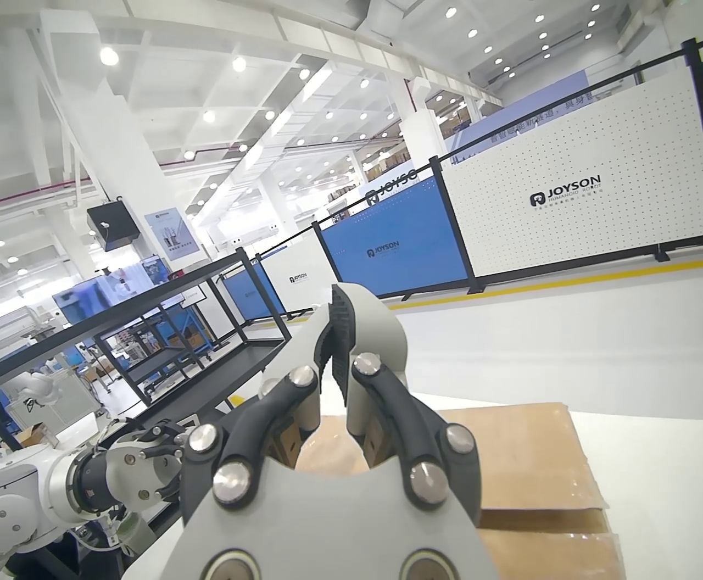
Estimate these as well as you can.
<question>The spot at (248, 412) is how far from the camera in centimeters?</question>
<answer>7.4</answer>
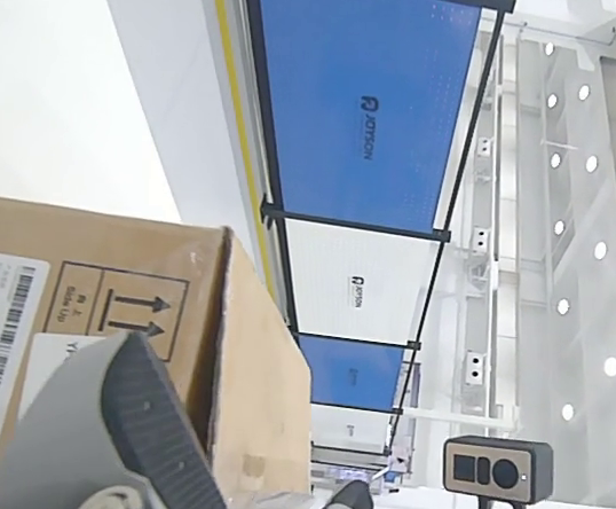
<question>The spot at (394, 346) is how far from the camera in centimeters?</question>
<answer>410.7</answer>
